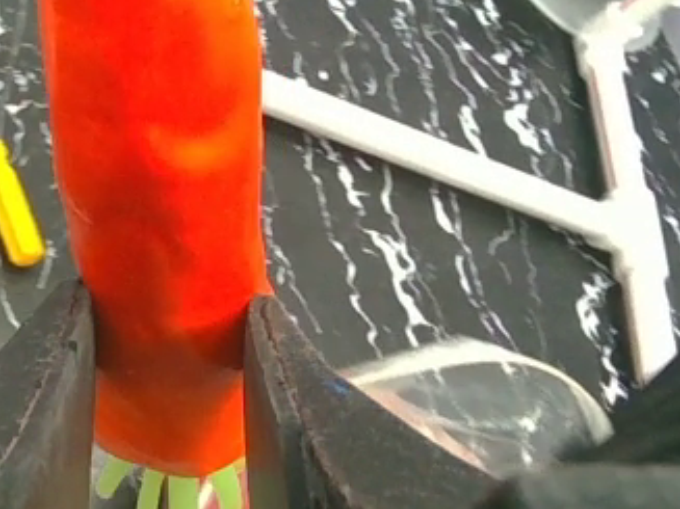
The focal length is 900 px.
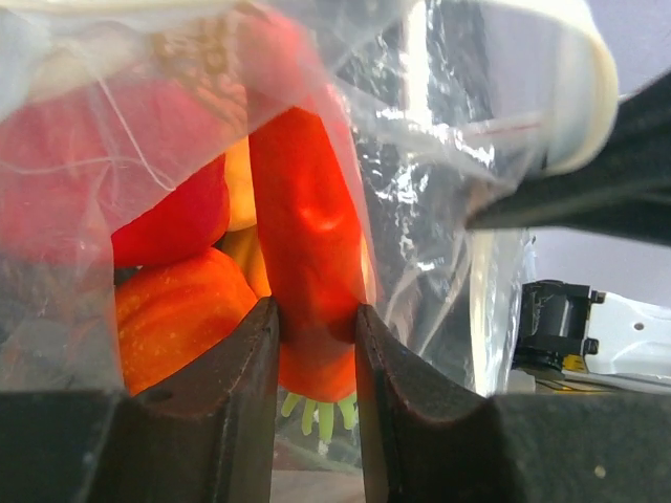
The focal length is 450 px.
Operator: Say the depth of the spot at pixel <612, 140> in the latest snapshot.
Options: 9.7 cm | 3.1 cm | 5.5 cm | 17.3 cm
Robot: 9.7 cm
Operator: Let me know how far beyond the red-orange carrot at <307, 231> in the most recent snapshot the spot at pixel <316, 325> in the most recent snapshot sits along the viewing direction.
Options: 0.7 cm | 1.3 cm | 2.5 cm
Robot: 2.5 cm
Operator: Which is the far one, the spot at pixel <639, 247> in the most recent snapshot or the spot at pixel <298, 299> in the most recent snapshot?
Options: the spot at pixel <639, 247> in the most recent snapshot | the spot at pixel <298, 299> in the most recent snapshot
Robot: the spot at pixel <639, 247> in the most recent snapshot
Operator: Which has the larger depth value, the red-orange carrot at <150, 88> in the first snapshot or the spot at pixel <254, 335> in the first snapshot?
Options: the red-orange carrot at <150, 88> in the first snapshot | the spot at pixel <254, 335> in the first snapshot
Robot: the spot at pixel <254, 335> in the first snapshot
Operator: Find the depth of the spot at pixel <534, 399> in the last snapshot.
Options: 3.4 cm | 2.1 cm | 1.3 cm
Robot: 3.4 cm
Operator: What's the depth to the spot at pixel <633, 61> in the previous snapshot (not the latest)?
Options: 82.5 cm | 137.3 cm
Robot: 82.5 cm
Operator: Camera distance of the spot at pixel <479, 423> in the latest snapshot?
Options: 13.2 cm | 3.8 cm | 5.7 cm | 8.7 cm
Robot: 3.8 cm
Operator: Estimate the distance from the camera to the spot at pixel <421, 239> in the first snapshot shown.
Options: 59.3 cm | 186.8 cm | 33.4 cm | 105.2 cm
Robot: 59.3 cm
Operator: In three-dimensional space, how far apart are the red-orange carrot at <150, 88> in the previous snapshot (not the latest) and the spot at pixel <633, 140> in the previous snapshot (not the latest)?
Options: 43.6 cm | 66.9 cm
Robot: 66.9 cm
